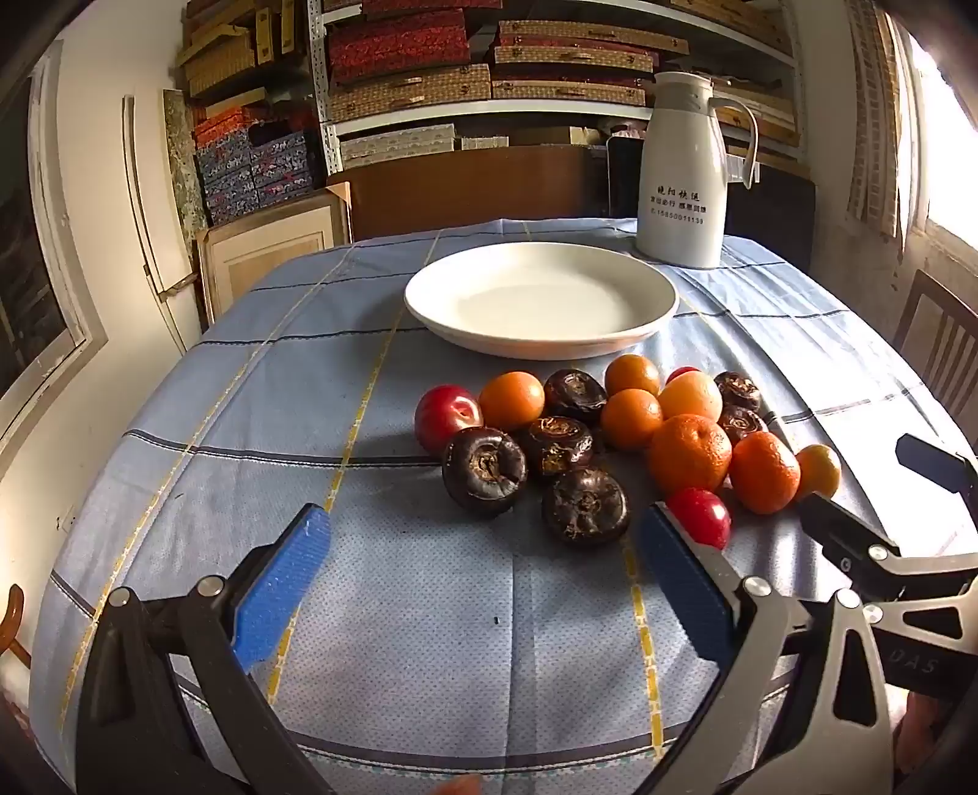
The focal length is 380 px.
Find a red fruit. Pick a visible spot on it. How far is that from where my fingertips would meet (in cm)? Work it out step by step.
Where the fingertips would meet: at (483, 500), depth ≈ 13.1 cm
Red fruit: at (446, 410), depth ≈ 20.5 cm
Forward = object depth − fingertip depth = 20.5 − 13.1 = 7.4 cm
Right of the fingertips ≈ -2.0 cm
Down from the fingertips ≈ -3.1 cm
Distance = √(forward² + right² + down²) = √(7.4² + (-2.0)² + (-3.1)²) = 8.3 cm
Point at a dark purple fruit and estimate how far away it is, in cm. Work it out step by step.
Position in the image: (483, 468)
Edges: (464, 508), (502, 431)
Span in the image = √((502 − 464)² + (508 − 431)²) = 86 px
Physical span ≈ 4.3 cm
Distance from the camera = focal length × physical span ÷ span in the image = 380 × 4.3 ÷ 86 = 19.0 cm
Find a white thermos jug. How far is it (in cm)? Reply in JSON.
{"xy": [684, 178], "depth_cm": 39.0}
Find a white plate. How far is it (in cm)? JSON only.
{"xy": [548, 302], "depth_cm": 36.3}
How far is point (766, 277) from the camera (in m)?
0.425
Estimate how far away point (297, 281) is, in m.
0.517
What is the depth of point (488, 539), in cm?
17.7
